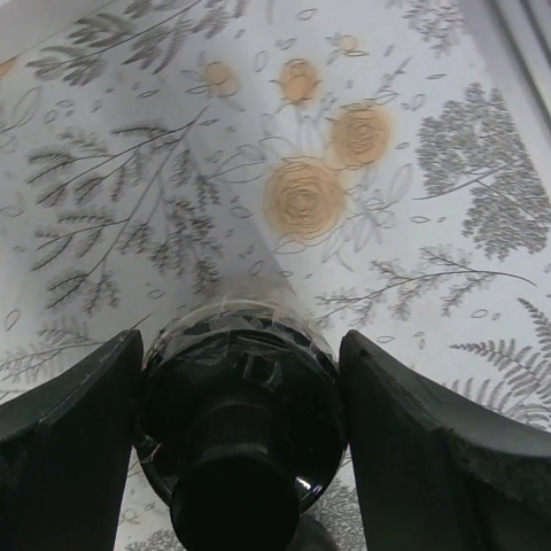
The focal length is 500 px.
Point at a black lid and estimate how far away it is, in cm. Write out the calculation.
Position in the image: (234, 505)
Edges: (172, 499), (299, 499)
Span in the image = 299 - 172 = 127 px
True span ≈ 2.6 cm
Distance from the camera = focal length · true span / span in the image = 500 · 2.6 / 127 = 10.2 cm
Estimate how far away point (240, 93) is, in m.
0.232
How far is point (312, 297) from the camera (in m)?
0.246
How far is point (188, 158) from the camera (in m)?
0.233
